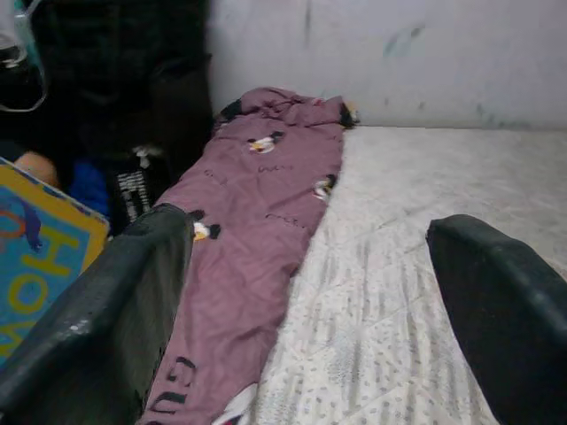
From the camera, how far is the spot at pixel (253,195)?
I'd say 34 inches.
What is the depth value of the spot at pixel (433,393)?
I'd estimate 18 inches.
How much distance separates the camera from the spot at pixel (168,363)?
19 inches or so.
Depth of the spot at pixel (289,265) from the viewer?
It's about 26 inches away.
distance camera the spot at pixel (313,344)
It's roughly 21 inches from the lens.
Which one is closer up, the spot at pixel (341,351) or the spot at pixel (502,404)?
Going with the spot at pixel (502,404).
